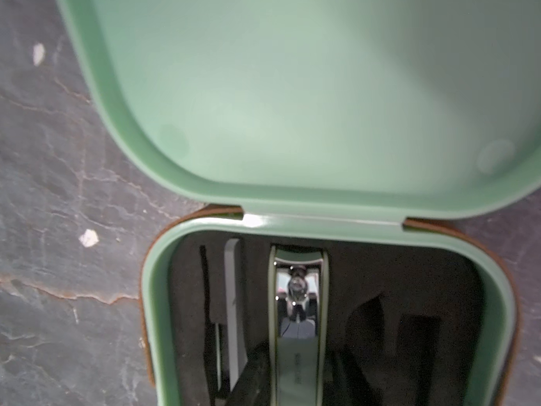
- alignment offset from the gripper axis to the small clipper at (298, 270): Left 0.002 m, up 0.038 m.
